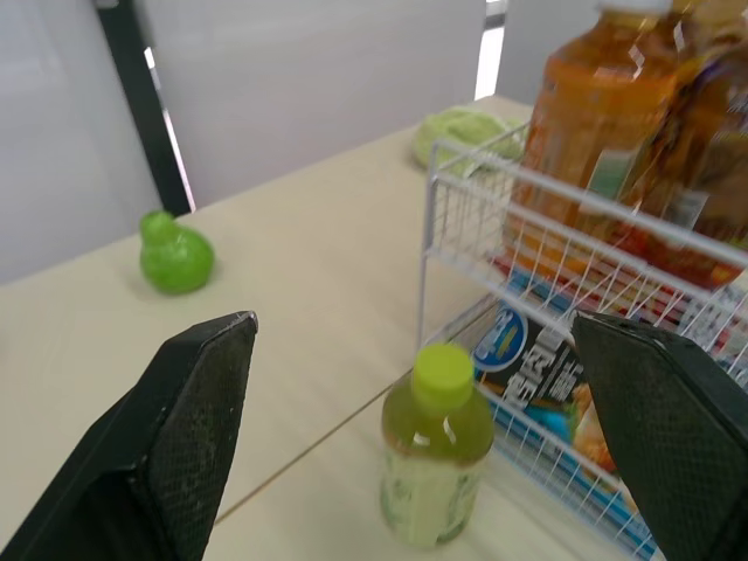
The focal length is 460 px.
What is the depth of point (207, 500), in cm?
7.2
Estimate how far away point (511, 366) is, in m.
0.326
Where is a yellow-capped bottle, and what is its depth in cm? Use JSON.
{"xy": [437, 421], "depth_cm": 22.9}
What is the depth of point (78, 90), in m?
0.587
